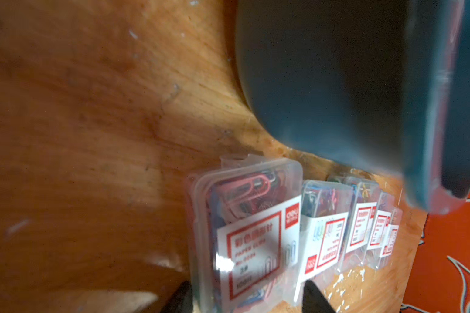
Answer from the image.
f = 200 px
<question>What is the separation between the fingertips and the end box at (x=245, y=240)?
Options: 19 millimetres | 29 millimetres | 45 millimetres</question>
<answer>29 millimetres</answer>
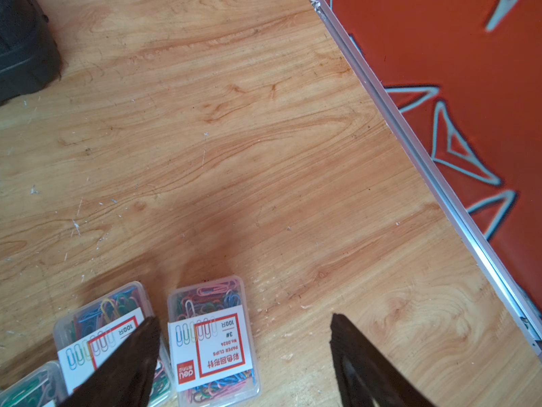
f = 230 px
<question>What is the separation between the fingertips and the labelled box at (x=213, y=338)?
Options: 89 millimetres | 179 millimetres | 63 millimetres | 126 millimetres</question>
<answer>63 millimetres</answer>
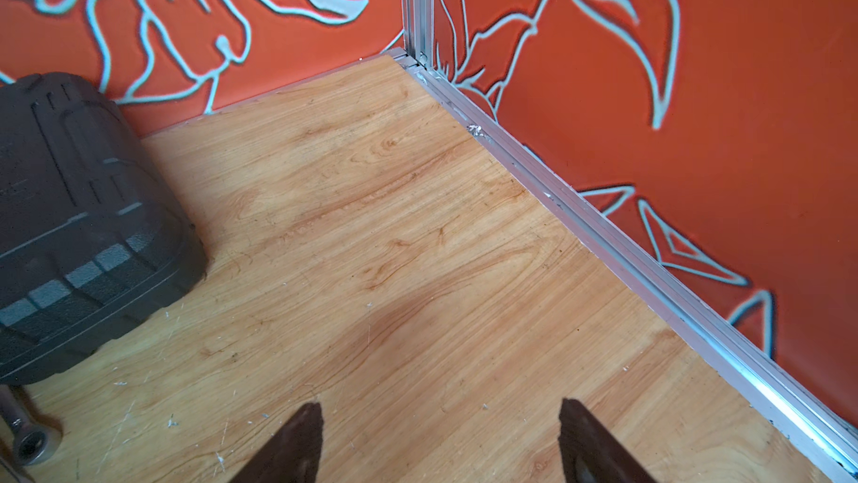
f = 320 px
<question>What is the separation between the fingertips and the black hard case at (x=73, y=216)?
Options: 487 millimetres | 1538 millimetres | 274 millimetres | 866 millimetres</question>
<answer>274 millimetres</answer>
